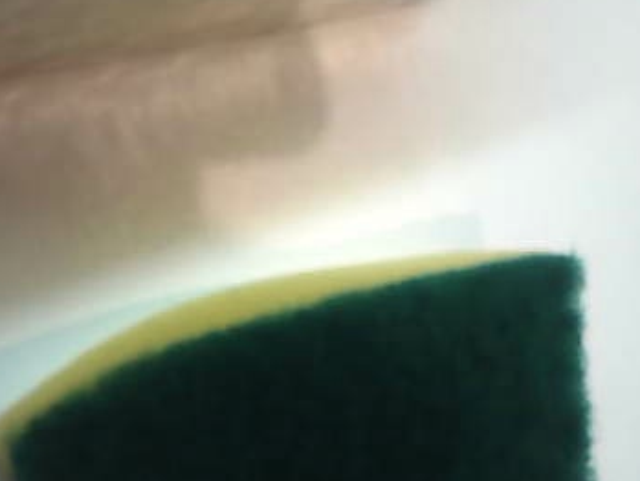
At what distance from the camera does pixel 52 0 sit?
7.0 centimetres

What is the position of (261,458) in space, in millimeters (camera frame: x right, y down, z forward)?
(-7, 24, 92)

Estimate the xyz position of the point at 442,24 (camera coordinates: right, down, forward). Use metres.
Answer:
(0.019, -0.033, 0.130)

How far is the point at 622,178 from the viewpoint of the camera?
153mm

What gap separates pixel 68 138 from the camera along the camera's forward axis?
0.098 meters

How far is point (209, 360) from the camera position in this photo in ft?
0.303

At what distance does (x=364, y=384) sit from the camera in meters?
0.094

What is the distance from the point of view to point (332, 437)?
3.66 inches

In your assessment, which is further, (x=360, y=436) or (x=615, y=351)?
(x=615, y=351)

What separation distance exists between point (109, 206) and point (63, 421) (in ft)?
0.084

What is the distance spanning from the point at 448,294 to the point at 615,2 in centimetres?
8.4

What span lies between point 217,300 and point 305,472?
0.026m

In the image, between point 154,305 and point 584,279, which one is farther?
point 584,279

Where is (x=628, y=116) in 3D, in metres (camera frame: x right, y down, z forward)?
(0.057, -0.023, 0.154)

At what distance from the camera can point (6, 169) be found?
0.095 meters

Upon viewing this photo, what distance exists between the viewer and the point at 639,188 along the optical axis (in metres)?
0.155

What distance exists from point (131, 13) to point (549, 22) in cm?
8.7

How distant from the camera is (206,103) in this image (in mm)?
108

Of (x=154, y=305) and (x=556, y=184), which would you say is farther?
(x=556, y=184)

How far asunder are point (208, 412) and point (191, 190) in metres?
0.029

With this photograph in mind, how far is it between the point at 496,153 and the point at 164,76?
5.7 cm
